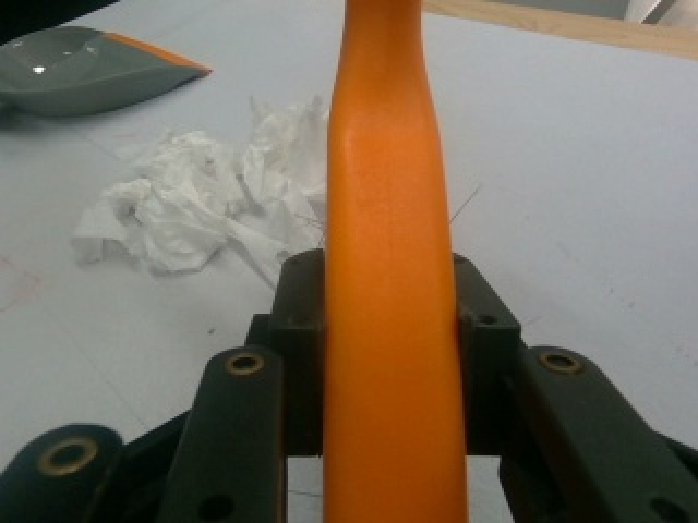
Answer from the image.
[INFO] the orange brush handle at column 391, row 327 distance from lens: 7.7 centimetres
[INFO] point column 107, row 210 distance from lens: 26.5 centimetres
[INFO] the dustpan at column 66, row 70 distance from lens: 41.7 centimetres
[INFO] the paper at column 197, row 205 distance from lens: 25.4 centimetres
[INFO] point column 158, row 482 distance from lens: 6.2 centimetres
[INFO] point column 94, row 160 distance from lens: 31.8 centimetres
